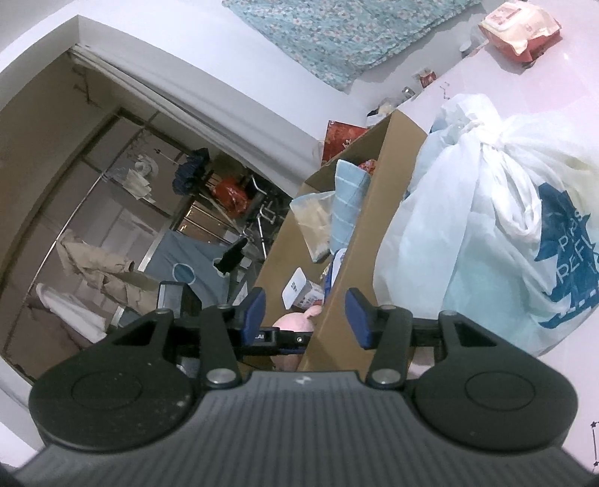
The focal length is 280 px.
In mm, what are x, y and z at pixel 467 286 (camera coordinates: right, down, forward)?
(105, 36, 154)

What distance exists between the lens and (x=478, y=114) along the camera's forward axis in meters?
0.174

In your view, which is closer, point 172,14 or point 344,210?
point 344,210

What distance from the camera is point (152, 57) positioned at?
1.193m

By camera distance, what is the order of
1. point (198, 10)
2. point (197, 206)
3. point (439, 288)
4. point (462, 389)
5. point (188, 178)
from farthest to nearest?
point (197, 206) → point (188, 178) → point (198, 10) → point (439, 288) → point (462, 389)

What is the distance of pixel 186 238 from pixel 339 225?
84.90 inches

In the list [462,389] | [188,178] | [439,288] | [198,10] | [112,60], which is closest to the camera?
[462,389]

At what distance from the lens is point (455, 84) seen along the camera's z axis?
0.461 metres

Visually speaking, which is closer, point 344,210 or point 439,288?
point 439,288

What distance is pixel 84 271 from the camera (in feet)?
4.768

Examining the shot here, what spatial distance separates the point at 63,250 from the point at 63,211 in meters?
0.927

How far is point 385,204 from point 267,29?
175.4 centimetres

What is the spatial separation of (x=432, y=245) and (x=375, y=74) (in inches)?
68.15

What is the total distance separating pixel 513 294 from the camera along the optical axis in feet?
0.440

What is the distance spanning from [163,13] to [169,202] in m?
1.643

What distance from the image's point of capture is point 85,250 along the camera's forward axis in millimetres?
1439

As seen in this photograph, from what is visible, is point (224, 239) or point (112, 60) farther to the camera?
point (224, 239)

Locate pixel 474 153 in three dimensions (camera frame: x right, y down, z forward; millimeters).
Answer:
(117, -52, 161)

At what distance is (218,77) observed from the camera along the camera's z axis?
131.4 centimetres

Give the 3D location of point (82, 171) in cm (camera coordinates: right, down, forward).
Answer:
(-223.6, -58.5, 216.3)

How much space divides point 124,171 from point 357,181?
251.6cm

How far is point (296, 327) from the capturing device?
39.4cm

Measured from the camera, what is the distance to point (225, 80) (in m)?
1.329
